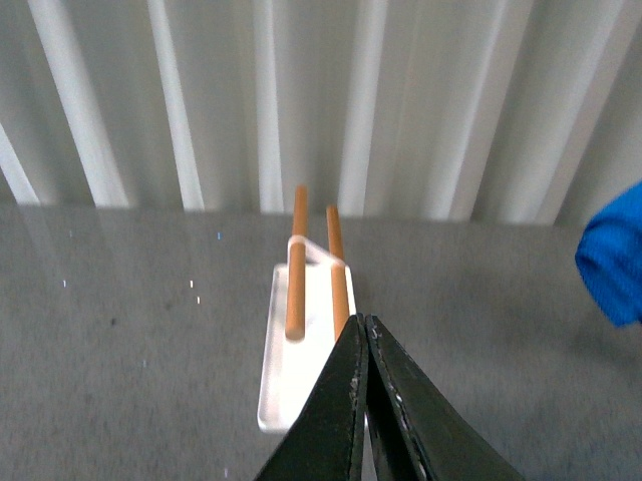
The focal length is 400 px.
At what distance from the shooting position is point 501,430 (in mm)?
383

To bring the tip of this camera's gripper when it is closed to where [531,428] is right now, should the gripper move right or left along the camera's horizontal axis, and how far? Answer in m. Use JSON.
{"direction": "right", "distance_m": 0.196}

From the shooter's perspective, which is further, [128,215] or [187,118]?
[128,215]

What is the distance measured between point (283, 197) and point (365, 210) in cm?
14.9

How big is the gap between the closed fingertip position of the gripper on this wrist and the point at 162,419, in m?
0.35

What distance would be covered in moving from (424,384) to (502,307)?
20.44 inches

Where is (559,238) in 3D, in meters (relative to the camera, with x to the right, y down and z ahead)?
(0.424, -0.014, 0.707)

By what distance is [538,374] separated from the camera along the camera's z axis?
444 mm

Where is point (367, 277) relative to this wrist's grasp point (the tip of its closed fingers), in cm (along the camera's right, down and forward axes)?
(5.9, 2.3, 47.9)

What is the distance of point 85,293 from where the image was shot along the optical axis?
1.719ft

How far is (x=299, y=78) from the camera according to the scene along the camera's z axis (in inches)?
23.30

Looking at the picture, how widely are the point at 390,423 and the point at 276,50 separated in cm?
57.4

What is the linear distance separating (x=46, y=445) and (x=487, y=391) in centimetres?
42.6

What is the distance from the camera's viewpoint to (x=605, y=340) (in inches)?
19.52

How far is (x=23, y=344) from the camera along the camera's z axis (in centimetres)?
44.6

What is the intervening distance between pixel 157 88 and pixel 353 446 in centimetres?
68.0

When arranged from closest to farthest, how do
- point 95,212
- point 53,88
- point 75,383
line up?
point 75,383
point 53,88
point 95,212

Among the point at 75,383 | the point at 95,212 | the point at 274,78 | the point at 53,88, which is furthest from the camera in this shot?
the point at 95,212

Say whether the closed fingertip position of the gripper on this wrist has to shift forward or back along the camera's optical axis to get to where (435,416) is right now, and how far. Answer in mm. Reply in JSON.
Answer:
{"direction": "back", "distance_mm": 35}

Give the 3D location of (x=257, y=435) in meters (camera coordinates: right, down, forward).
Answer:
(-0.058, 0.173, 0.365)

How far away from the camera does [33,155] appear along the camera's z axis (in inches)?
26.35

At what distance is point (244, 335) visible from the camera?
18.55 inches

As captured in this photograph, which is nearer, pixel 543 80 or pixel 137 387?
pixel 137 387

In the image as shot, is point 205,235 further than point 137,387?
Yes

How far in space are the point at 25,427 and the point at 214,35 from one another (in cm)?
53.0

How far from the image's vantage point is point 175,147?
65.1cm

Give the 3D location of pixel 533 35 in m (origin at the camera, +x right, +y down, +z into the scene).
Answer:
(0.308, -0.307, 0.576)
